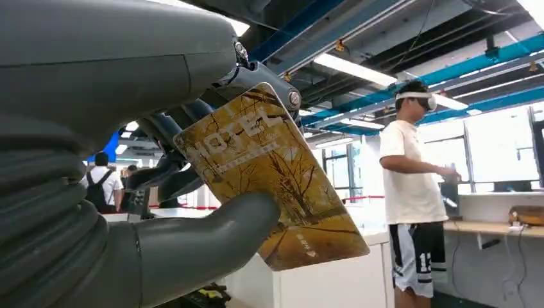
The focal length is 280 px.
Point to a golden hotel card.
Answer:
(269, 173)

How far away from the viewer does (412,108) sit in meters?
1.642

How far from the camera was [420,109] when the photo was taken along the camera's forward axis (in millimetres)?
1637
